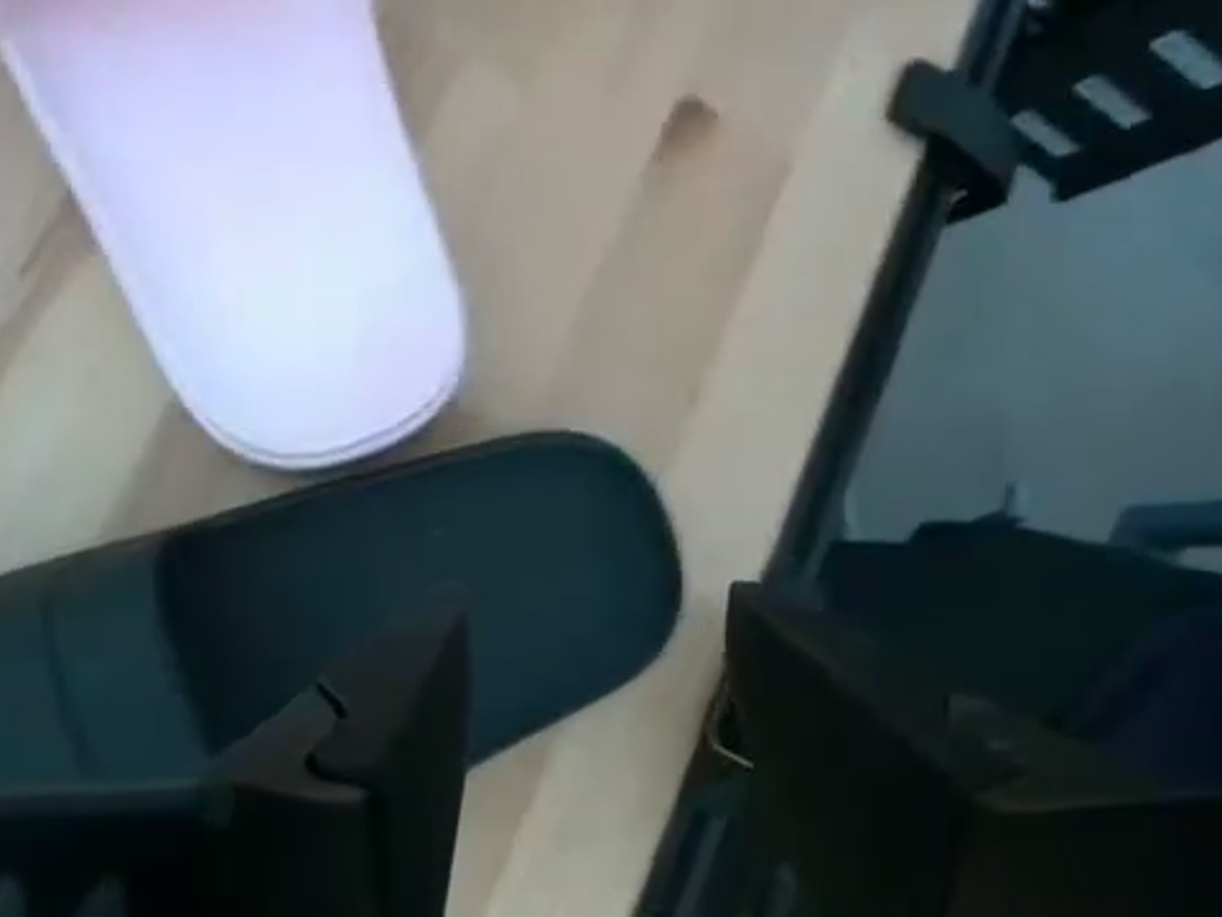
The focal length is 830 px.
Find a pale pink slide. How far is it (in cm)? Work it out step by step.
Position in the image: (217, 113)
Opposite edges: (111, 260), (398, 117)
Size in the image = √((398 - 111)² + (260 - 117)²) = 321 px
True size ≈ 8.8 cm
Depth = focal length × true size / size in the image = 830 × 8.8 / 321 = 22.8 cm
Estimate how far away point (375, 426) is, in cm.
21.7
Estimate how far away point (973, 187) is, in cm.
30.3
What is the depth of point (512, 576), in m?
0.218
